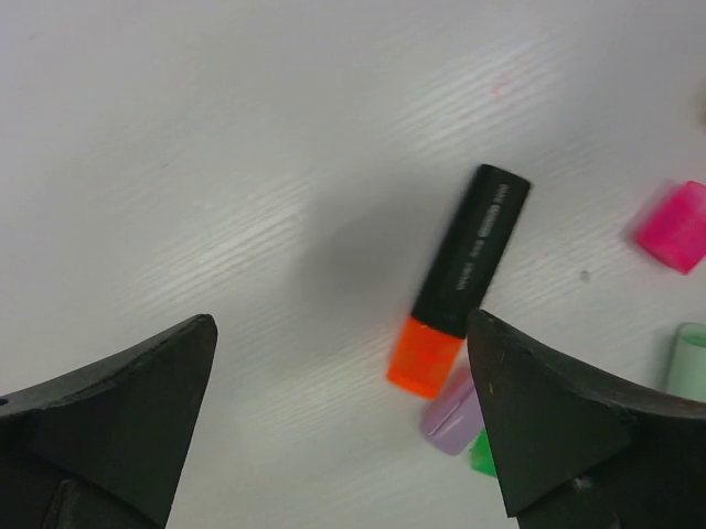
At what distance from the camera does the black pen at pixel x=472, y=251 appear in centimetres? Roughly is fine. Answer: 18 centimetres
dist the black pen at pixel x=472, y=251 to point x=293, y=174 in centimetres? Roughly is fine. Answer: 9 centimetres
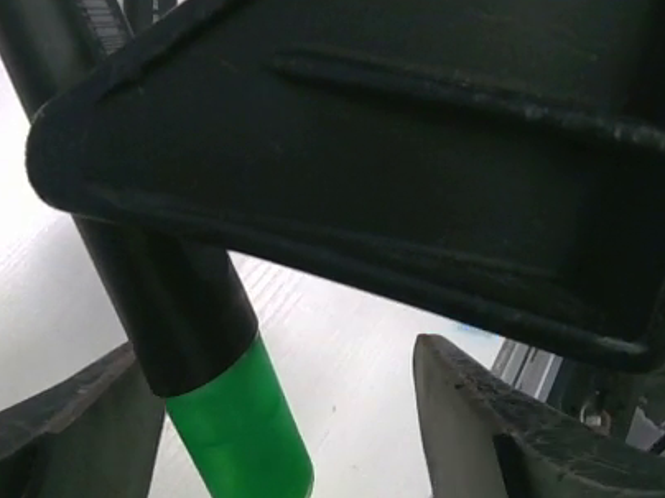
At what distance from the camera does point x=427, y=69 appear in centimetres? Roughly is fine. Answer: 7 centimetres
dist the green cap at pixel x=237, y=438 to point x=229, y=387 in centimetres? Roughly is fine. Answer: 1 centimetre
